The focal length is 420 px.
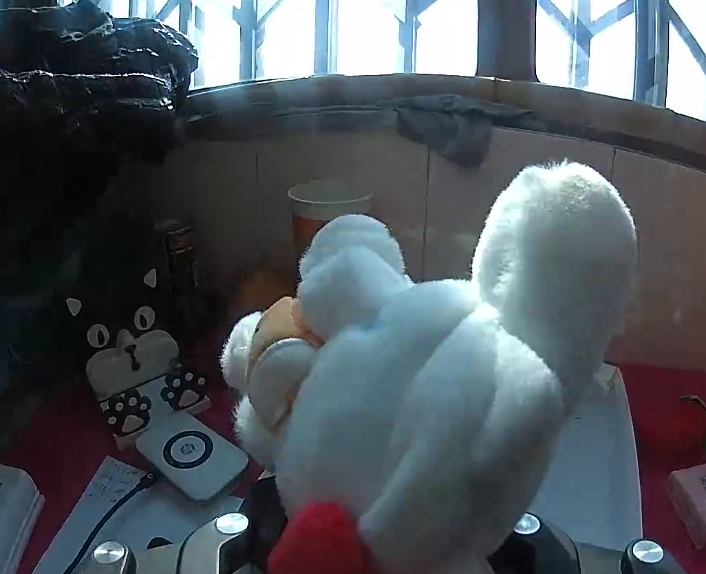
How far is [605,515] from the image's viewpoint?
0.246 m

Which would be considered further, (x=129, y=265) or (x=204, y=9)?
(x=204, y=9)

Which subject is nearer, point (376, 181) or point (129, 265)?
point (129, 265)

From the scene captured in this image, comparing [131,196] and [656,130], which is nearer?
[656,130]

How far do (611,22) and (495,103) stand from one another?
30.1 centimetres

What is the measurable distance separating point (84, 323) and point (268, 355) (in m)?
0.368

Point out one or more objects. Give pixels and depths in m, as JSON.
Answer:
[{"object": "white plush toy", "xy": [438, 411], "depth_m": 0.053}]

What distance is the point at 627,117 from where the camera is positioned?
374mm

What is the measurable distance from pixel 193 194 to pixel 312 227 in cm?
20.5

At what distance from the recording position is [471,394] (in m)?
0.053

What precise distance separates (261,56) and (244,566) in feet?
2.368

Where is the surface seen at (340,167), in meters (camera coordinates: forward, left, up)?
(0.452, 0.015, 0.131)

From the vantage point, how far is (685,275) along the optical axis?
1.258 feet

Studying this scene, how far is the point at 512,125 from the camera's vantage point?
400 mm

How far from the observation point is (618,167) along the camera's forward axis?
0.370 meters

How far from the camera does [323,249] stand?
0.316ft

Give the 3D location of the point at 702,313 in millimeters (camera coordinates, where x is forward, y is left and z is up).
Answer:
(390, -427, -20)

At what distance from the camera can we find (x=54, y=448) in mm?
300
